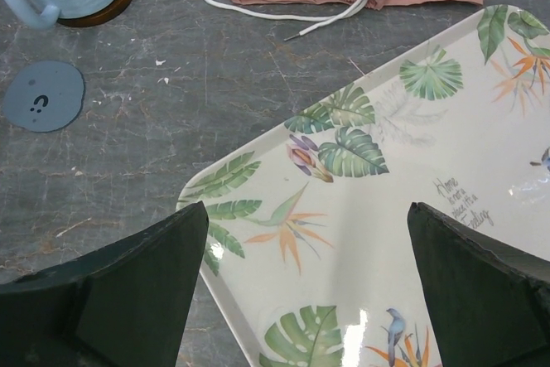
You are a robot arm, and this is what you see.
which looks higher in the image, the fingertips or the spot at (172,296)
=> The fingertips
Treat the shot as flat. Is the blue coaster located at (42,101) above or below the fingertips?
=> Above
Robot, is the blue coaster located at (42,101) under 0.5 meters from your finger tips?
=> Yes
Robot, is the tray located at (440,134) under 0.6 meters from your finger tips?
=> Yes
